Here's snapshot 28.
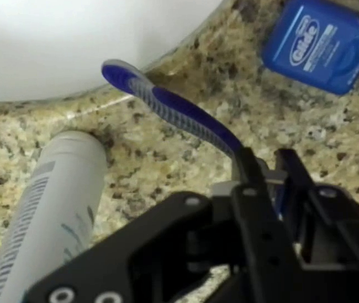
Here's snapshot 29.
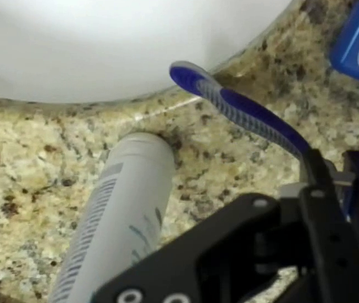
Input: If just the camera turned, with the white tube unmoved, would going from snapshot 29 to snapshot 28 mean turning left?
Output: no
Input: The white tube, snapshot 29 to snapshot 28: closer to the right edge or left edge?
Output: left edge
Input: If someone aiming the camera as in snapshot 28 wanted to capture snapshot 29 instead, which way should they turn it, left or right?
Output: left
